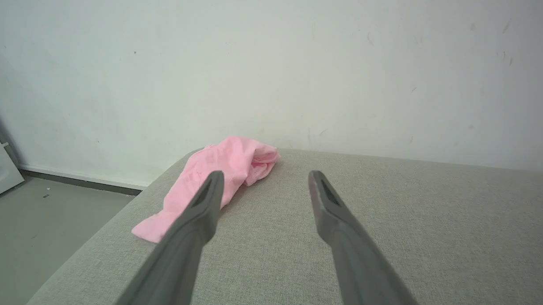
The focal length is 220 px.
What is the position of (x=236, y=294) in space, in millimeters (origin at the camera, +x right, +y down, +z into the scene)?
(-35, 144, 224)

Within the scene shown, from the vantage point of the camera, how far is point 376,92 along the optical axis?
0.527m

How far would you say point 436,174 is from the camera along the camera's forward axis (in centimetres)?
38.7

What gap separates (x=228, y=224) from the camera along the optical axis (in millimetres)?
300

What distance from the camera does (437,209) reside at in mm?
299

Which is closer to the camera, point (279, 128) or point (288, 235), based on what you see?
point (288, 235)

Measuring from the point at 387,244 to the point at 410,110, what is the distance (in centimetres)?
40.4

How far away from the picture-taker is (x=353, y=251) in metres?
0.063

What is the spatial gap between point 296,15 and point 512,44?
17.98 inches

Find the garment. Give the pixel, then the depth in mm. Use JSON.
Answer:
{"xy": [228, 158], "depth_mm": 355}

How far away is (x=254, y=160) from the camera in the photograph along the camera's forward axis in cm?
37.3

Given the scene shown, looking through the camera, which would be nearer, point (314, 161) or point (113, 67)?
point (314, 161)

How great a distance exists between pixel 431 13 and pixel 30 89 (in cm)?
137.7

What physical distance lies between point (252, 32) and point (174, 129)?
0.422 m

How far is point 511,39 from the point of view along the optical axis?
403 mm

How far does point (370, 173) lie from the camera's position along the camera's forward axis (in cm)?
39.2

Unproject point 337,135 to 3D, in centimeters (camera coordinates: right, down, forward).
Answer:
(18.4, -4.6, 61.1)

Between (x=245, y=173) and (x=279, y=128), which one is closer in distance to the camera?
(x=245, y=173)
